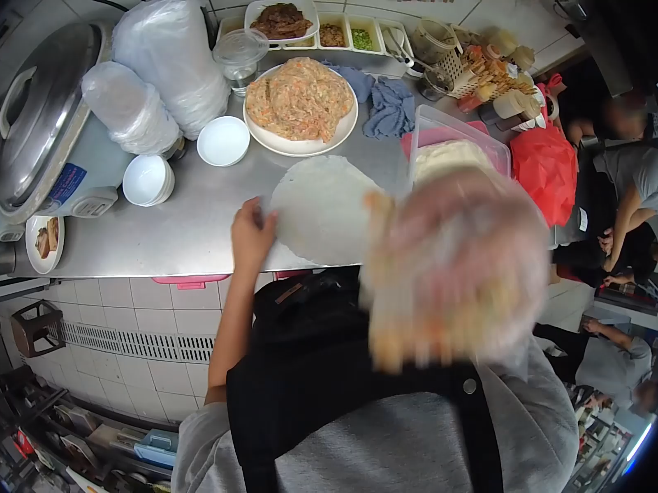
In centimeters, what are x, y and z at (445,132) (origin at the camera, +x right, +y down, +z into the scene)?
(29.5, -28.3, 53.9)

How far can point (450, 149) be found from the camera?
49.5 cm

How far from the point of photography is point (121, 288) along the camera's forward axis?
46.24 inches

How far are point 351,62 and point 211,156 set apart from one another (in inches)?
15.40

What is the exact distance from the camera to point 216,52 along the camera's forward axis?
1.057 ft

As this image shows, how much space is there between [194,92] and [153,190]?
0.203 metres

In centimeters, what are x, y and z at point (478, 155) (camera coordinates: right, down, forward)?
(35.4, -21.2, 49.1)

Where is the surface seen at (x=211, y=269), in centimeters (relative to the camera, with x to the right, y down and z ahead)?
(-24.0, 4.7, 47.6)

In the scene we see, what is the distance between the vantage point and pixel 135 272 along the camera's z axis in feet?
1.497

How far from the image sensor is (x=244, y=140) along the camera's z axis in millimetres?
433

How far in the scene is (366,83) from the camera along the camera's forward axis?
0.490 metres

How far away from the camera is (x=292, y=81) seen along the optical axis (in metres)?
0.382

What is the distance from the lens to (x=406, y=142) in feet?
1.714

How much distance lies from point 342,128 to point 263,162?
0.184 metres

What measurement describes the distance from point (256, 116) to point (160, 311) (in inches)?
51.72

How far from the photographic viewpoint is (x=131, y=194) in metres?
0.385
